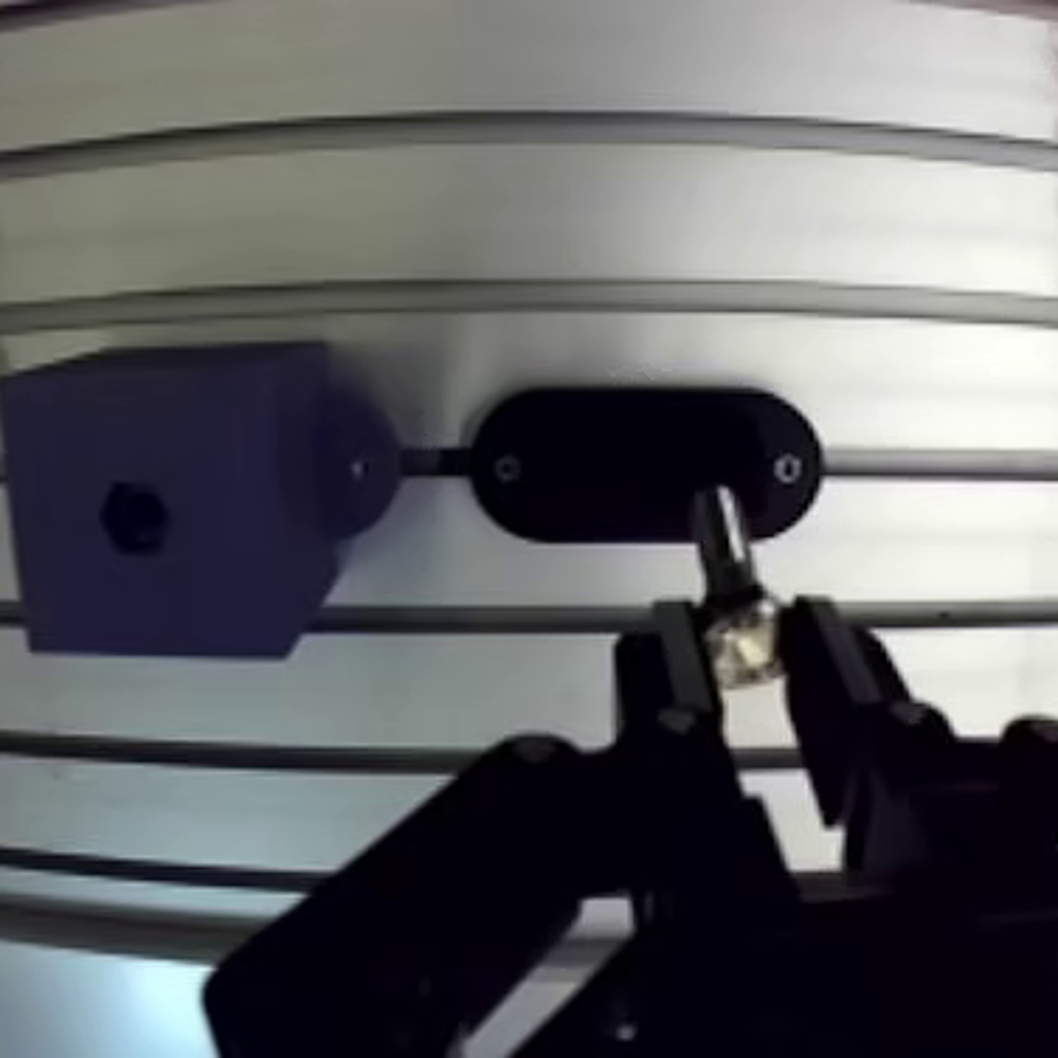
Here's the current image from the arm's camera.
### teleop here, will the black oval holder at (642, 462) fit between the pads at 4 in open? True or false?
True.

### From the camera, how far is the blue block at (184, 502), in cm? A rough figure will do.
26 cm.

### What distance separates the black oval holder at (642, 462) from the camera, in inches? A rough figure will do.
12 in.

